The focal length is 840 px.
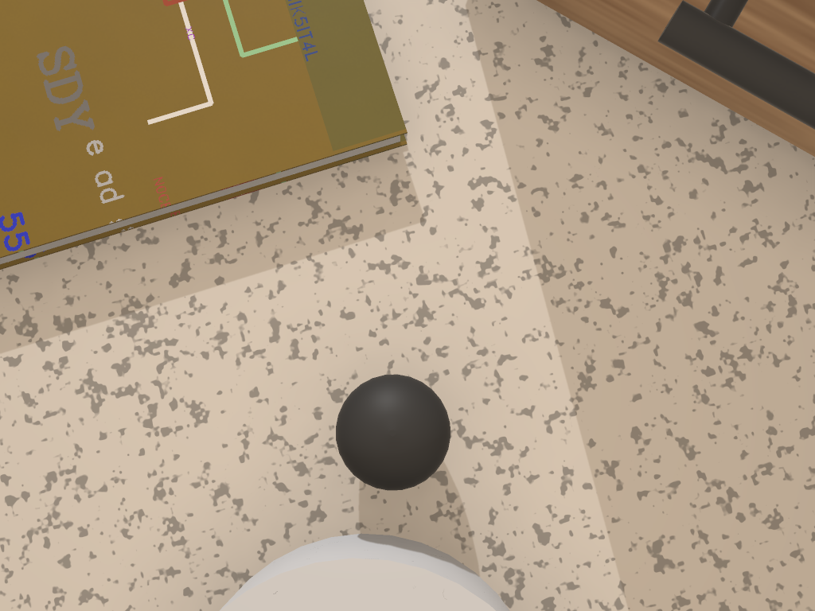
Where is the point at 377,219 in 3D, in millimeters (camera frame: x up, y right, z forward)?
(30, -10, 291)

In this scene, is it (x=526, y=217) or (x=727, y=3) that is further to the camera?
(x=526, y=217)

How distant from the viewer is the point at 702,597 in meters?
0.275

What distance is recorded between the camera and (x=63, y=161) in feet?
0.917

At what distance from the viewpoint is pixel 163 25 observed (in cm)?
28.6

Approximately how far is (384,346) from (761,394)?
12.8cm

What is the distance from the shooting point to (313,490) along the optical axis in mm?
279

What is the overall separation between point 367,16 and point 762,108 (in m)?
0.135

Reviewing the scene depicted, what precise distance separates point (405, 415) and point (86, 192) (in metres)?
0.130

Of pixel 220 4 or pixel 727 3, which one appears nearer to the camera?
pixel 727 3

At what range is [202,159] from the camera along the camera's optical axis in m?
0.280

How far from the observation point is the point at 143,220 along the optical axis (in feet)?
0.949

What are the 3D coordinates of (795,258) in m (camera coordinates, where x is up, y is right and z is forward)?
(0.016, 0.133, 0.290)

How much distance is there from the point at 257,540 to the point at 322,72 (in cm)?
15.7

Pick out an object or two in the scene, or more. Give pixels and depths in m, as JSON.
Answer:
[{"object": "ball", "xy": [393, 432], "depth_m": 0.246}]

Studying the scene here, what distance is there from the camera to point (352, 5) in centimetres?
28.7

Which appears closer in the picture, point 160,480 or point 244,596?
point 244,596

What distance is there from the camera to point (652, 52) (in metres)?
0.283
